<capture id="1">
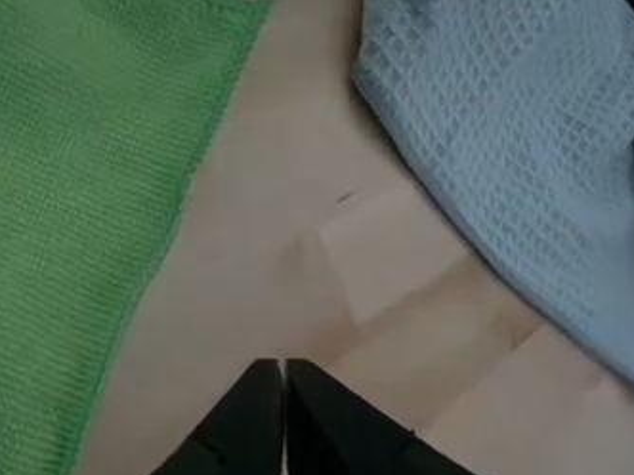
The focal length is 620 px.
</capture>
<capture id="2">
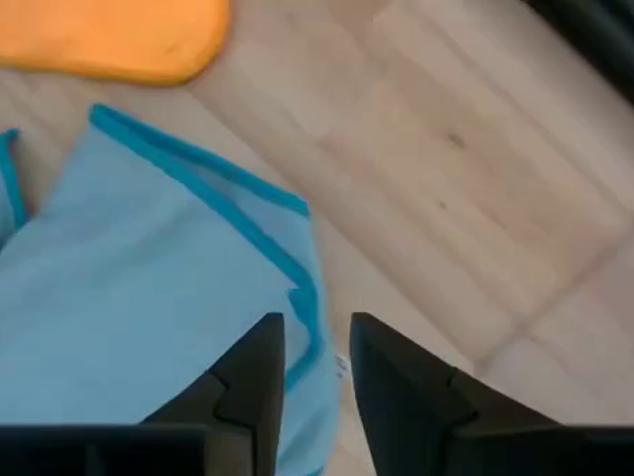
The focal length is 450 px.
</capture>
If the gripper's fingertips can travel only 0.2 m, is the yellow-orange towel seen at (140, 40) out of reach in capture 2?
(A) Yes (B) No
(B)
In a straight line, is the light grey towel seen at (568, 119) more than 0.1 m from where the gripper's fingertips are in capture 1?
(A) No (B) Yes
(B)
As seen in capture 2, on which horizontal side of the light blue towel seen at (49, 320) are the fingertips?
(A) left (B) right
(B)
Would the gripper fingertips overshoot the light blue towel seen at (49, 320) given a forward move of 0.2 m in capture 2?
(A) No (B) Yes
(B)
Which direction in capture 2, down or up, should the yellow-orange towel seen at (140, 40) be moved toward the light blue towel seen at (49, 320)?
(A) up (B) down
(B)
